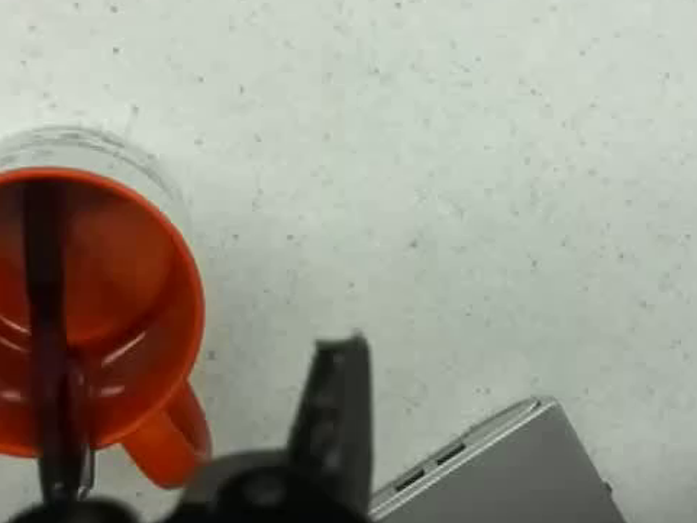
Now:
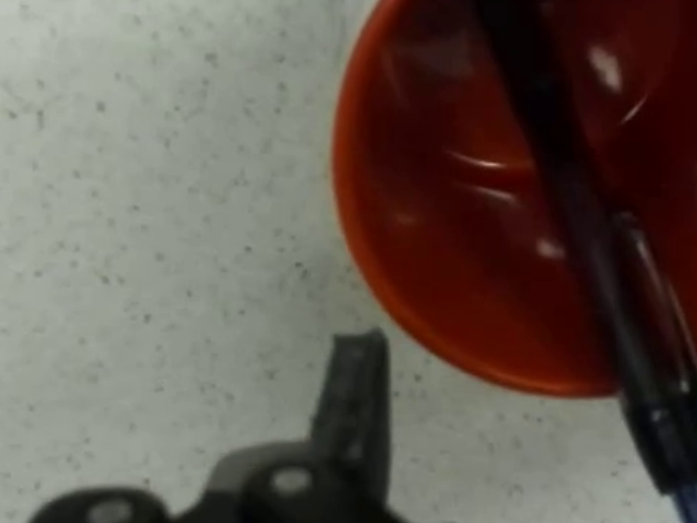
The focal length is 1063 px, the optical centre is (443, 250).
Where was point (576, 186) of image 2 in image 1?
[49, 337]
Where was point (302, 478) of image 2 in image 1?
on the gripper
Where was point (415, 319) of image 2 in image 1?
out of view
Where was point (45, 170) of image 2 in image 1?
out of view
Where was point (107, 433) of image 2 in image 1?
out of view
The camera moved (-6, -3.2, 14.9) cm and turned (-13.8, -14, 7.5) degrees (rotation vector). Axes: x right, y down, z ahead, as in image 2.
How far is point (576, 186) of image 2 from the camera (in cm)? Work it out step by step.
Match in image 1: (49, 337)
Lens distortion: small
With the camera's turn undone = (49, 337) rotated by (13.8, 14, -7.5) degrees = (322, 113)
Parallax in x = 322 − 576 = -254 px
Pixels from centre = 322 − 443 = -121 px
Depth = (focal length × move right − pixels from centre × move ahead) ÷ parallax = (1063 × (-6) − (-121) × 14.9) ÷ (-254) = (-6378 − (-1802.9)) ÷ (-254) = -4575.1 ÷ (-254) = 18.0 cm
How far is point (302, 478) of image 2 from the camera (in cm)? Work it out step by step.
Match in image 1: it moves with the camera, so can't triangulate
Estimated depth ≈ 11.7 cm
